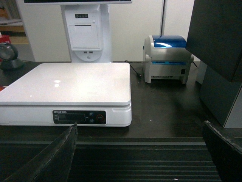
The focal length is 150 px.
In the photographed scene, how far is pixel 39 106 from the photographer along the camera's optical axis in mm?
375

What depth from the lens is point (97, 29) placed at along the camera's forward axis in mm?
581

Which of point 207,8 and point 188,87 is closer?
point 207,8

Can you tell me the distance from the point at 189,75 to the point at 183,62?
152mm

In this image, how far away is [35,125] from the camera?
0.416 meters

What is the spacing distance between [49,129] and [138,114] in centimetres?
25.2

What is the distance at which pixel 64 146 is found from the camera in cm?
8.2

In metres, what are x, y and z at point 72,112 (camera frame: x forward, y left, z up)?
(0.371, 0.124, -0.044)

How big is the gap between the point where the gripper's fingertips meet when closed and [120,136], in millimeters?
297

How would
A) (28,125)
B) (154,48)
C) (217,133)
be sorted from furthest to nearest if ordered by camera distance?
(154,48)
(28,125)
(217,133)

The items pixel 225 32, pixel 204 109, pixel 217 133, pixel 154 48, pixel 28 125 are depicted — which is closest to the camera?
pixel 217 133

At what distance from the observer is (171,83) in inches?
25.47

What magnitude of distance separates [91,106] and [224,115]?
1.137ft

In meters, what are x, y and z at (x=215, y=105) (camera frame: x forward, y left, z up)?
(0.442, -0.270, -0.034)

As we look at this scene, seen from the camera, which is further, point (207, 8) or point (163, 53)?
point (163, 53)

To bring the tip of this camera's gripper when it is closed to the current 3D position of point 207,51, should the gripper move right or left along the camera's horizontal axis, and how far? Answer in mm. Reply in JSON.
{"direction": "right", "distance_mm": 198}

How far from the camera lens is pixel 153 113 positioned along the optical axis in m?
0.471

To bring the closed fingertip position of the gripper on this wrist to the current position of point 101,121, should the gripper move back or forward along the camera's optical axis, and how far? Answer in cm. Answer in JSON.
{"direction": "forward", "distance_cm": 27.5}

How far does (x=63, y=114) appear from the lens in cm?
37.3

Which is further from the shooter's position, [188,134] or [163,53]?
[163,53]

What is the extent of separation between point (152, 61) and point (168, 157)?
348 mm

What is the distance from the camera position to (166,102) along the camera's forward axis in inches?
20.60

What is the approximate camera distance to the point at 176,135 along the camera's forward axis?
0.386m

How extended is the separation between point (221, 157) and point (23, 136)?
442 mm

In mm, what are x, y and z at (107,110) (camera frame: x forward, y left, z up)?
(370, 39, -39)

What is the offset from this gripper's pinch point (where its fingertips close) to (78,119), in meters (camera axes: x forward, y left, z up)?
(0.275, 0.119, -0.039)

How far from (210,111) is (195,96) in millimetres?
93
